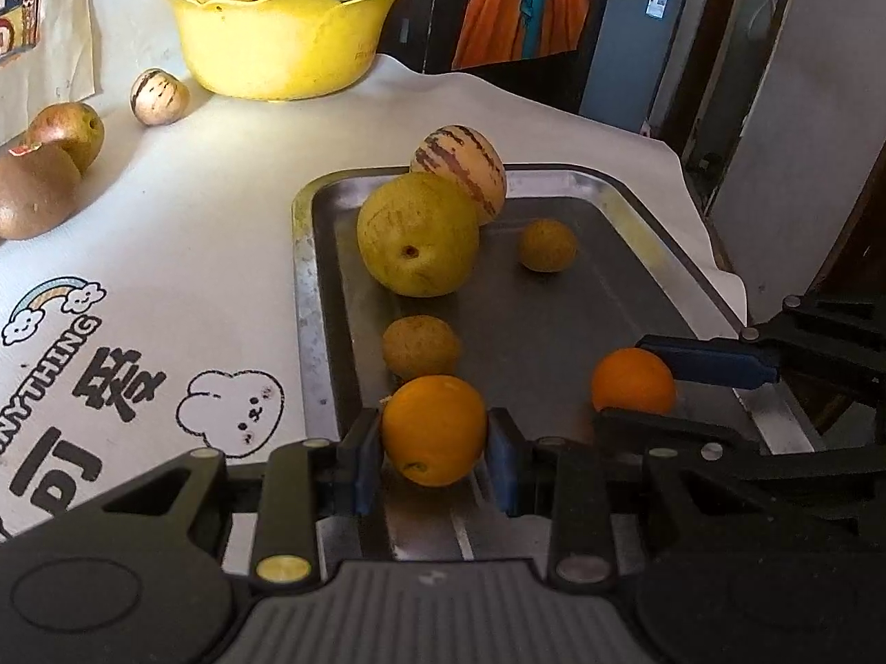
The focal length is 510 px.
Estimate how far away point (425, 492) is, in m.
0.16
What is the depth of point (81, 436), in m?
0.15
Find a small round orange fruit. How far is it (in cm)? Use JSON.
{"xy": [434, 421], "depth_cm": 13.8}
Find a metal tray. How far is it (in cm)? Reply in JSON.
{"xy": [533, 337], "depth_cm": 22.6}
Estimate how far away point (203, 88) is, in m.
0.40
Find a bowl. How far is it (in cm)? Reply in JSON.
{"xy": [284, 45], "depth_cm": 33.2}
